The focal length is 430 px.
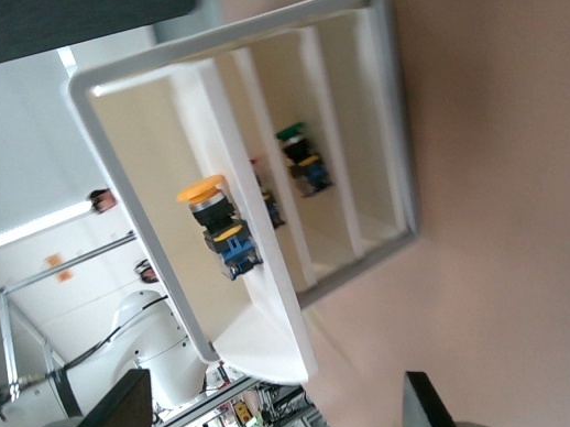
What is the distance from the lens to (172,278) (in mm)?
380

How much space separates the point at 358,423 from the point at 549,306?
2.744ft

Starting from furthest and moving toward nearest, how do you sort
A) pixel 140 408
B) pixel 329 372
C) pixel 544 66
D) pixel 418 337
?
pixel 329 372
pixel 418 337
pixel 544 66
pixel 140 408

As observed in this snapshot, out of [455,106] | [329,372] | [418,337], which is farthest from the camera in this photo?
[329,372]

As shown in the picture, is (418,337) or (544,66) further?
(418,337)

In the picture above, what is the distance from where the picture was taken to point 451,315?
1.702 feet

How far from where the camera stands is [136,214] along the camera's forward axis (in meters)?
0.350

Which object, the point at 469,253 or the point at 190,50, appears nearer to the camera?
the point at 190,50

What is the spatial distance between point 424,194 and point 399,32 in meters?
0.171

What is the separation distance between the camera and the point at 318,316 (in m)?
1.000

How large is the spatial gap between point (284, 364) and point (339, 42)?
12.52 inches

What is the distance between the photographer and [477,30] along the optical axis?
336 millimetres

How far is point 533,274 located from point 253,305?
0.272 meters

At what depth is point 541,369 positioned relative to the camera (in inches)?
16.33

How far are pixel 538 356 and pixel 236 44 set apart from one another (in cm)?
41.4

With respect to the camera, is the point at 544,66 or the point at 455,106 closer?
the point at 544,66

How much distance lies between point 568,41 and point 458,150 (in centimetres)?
13.8

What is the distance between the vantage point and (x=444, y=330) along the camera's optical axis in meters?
0.548

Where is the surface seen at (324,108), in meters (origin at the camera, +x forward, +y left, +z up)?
(0.411, -0.038, 0.100)

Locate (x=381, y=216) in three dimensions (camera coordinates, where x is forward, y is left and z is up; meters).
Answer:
(0.524, -0.119, -0.004)

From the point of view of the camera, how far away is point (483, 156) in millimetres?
379

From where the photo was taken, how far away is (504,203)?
0.378 metres

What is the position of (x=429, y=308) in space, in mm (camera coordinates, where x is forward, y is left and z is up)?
(557, -194, -128)
